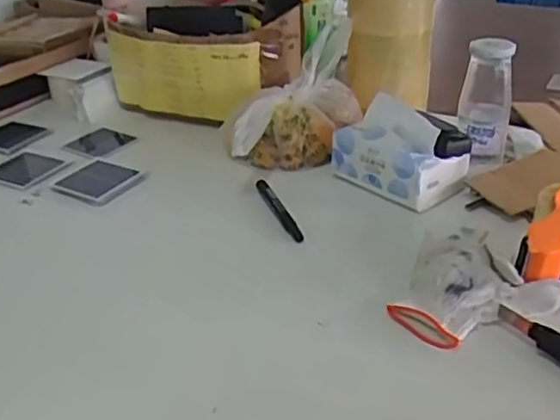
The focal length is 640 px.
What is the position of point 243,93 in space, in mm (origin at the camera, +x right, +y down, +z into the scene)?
(-53, -165, 903)

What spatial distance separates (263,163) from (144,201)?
160mm

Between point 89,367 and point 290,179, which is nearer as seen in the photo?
point 89,367

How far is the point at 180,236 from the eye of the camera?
721mm

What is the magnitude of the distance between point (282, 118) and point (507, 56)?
0.273 meters

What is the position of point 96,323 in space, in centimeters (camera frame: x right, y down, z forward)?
(-20.1, 12.4, 69.7)

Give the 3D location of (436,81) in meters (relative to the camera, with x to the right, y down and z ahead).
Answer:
(0.262, -0.216, 1.067)

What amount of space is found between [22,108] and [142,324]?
490 millimetres

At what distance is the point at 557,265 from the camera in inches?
21.86

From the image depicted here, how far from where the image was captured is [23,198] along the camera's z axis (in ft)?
2.548

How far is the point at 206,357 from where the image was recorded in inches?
27.04

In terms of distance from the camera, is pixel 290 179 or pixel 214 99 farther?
pixel 214 99

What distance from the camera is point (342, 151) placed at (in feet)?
2.535

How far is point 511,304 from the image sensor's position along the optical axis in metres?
0.570

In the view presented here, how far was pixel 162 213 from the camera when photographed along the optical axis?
745mm

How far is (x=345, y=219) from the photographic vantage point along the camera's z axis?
2.367 ft

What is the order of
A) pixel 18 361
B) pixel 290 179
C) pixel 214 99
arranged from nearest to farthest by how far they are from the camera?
1. pixel 18 361
2. pixel 290 179
3. pixel 214 99

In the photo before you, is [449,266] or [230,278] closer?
[449,266]

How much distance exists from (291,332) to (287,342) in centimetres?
1.1

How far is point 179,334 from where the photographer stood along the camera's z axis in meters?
0.694

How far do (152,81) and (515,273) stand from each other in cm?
59.0

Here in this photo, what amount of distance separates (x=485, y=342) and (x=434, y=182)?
0.764ft

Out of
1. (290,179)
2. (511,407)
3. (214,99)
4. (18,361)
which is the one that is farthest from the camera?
(214,99)
